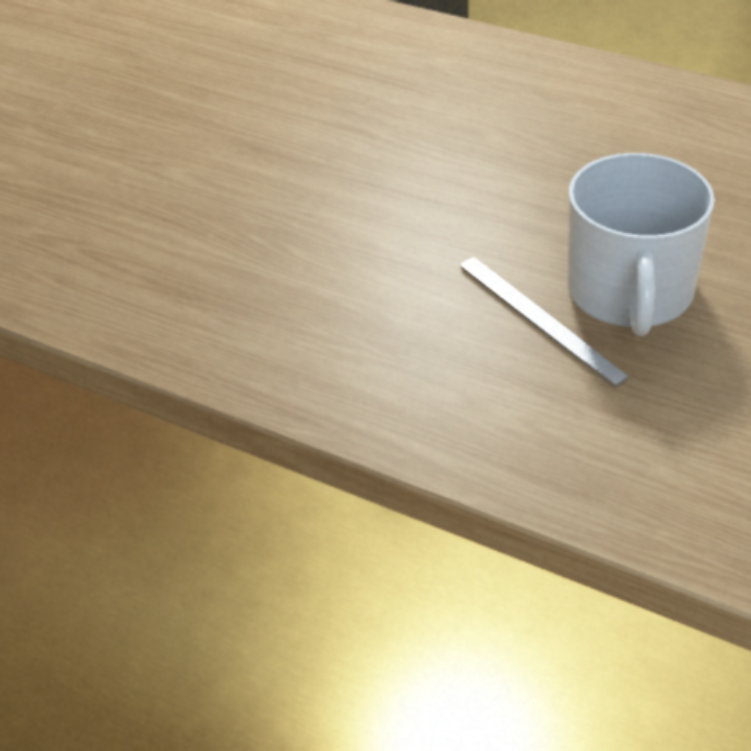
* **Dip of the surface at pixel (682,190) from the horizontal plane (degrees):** 88
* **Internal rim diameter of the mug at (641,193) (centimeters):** 8.5
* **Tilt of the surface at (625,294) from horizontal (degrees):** 89
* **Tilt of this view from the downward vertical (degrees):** 46
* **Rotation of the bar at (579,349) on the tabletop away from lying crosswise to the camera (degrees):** 54
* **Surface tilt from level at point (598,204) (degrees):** 88
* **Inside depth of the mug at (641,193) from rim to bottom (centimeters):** 7.1
